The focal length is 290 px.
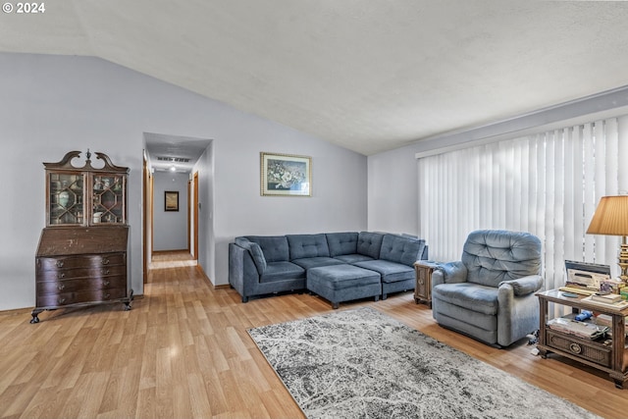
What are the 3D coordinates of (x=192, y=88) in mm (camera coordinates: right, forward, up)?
(-1776, 4281, 1768)

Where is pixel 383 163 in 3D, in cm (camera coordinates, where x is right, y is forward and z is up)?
(129, 544, 86)

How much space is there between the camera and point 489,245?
3.25 meters

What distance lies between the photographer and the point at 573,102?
273cm

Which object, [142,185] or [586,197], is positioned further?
[142,185]

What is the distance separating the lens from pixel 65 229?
3.49 m

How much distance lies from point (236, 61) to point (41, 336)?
342 cm

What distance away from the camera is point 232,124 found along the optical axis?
4645 millimetres

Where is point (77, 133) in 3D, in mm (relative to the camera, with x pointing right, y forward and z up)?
(-3083, 3801, 983)

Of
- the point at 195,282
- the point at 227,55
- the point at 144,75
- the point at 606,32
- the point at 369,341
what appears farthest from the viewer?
the point at 195,282

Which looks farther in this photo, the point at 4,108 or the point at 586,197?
the point at 4,108

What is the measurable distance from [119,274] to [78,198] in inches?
42.8

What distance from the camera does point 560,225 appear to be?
2.95 m

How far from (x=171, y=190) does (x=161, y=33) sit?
6258 millimetres

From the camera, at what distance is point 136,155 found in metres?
4.11

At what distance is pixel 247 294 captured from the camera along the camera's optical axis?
12.8 feet

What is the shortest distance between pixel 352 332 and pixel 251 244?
1.79m

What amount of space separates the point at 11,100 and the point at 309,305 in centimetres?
442

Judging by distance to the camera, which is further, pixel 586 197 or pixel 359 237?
pixel 359 237

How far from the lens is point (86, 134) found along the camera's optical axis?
3.85 m

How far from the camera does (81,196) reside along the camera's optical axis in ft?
11.9

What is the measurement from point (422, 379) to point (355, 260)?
2.63m

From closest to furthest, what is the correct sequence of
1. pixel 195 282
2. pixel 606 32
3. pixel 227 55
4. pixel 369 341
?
pixel 606 32 → pixel 369 341 → pixel 227 55 → pixel 195 282
